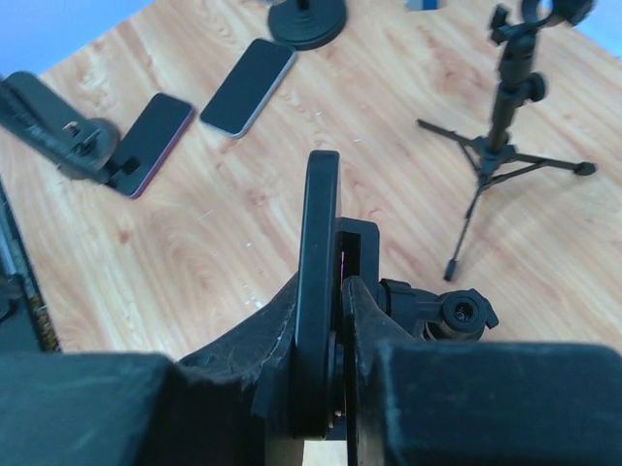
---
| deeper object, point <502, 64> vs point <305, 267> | point <502, 64> |
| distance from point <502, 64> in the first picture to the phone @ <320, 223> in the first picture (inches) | 9 |
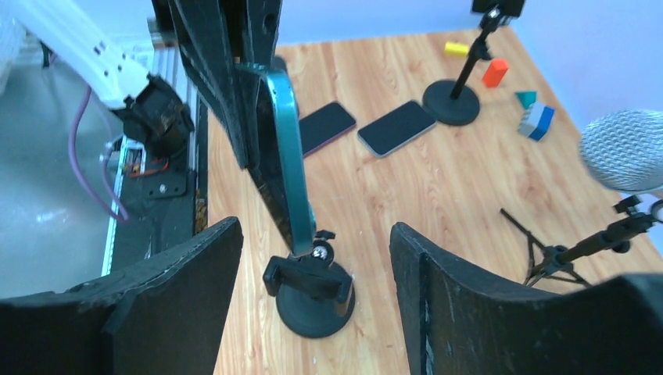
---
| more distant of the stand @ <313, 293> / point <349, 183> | point <349, 183> |
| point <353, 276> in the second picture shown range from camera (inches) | 20 |
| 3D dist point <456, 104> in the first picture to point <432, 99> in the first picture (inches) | 1 |
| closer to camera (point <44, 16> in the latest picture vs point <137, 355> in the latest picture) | point <137, 355> in the latest picture |
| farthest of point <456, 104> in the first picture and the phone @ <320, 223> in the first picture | point <456, 104> in the first picture |
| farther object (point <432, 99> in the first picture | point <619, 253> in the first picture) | point <432, 99> in the first picture |
